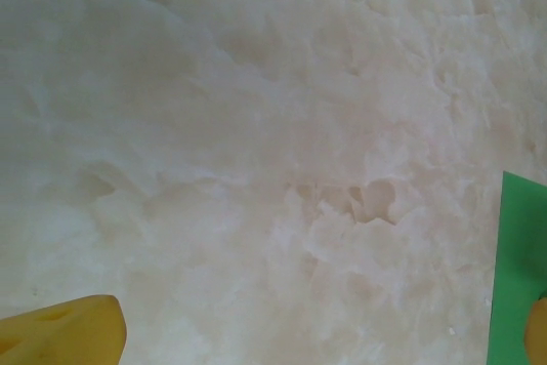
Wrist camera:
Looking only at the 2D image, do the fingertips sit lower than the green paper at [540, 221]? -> yes
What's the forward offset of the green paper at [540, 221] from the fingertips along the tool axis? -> 0.260 m
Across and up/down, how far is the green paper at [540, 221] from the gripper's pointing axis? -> right 0.210 m, down 0.142 m
